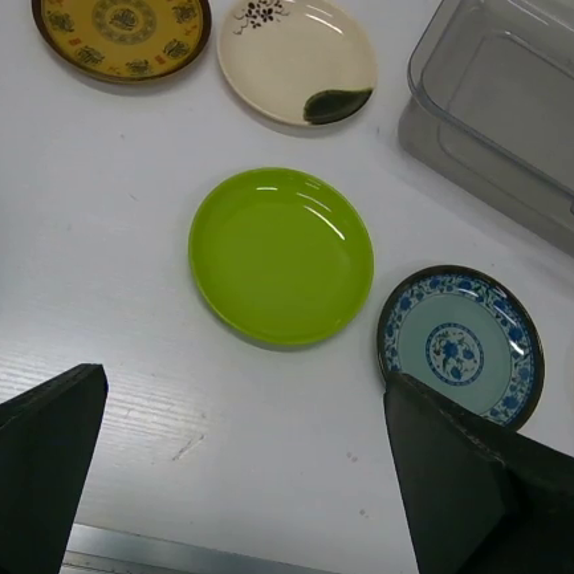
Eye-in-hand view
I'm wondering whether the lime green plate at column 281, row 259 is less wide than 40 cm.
yes

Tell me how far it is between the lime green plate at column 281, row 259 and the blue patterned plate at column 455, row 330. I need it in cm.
approximately 15.9 cm

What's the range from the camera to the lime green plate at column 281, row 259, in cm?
approximately 42.4 cm

